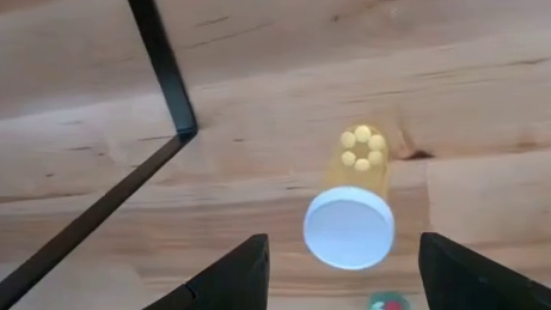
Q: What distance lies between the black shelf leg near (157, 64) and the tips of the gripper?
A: Approximately 11.8 cm.
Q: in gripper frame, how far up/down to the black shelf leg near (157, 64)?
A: Up by 4.5 cm.
